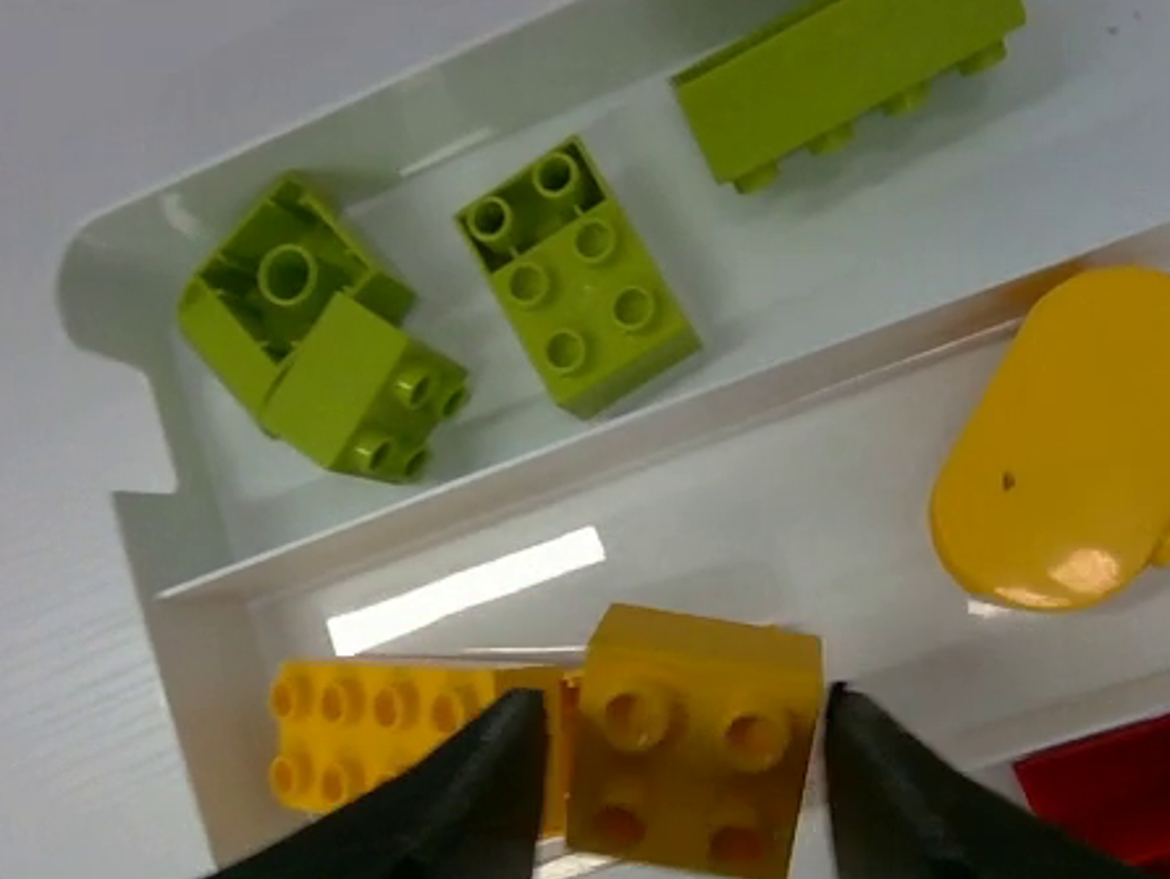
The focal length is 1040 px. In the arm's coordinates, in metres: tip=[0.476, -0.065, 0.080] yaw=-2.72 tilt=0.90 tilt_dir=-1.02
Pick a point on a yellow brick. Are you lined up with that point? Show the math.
Yellow brick: pixel (699, 709)
Where the gripper would land if it went straight down: (681, 712)
Error right in the picture ≈ 0.004 m
Error up in the picture ≈ 0.002 m
Picture right, in the arm's axes = (cos(yaw), sin(yaw)) = (cos(-2.72), sin(-2.72)) = (-0.912, -0.409)
Picture up, in the arm's axes = (-sin(yaw), cos(yaw)) = (0.409, -0.912)
Move = error right × picture right + error up × picture up = 0.004 × (-0.912, -0.409) + 0.002 × (0.409, -0.912) = (-0.003, -0.003) m
New position = tip + move = (0.476, -0.065) + (-0.003, -0.003) = (0.473, -0.068) m
Distance to move = √((-0.003)² + (-0.003)²) = 0.004 m
Lined up (within 0.02 m)? 0.004 < 0.02, so yes
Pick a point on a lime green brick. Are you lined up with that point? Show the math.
Lime green brick: pixel (927, 14)
Where the gripper would land if it went straight down: (681, 712)
Error right in the picture ≈ 0.039 m
Error up in the picture ≈ 0.121 m
Picture right, in the arm's axes = (cos(yaw), sin(yaw)) = (cos(-2.72), sin(-2.72)) = (-0.912, -0.409)
Picture up, in the arm's axes = (-sin(yaw), cos(yaw)) = (0.409, -0.912)
Move = error right × picture right + error up × picture up = 0.039 × (-0.912, -0.409) + 0.121 × (0.409, -0.912) = (0.014, -0.126) m
New position = tip + move = (0.476, -0.065) + (0.014, -0.126) = (0.490, -0.191) m
Distance to move = √(0.014² + (-0.126)²) = 0.127 m
Lined up (within 0.02 m)? 0.127 ≥ 0.02, so no
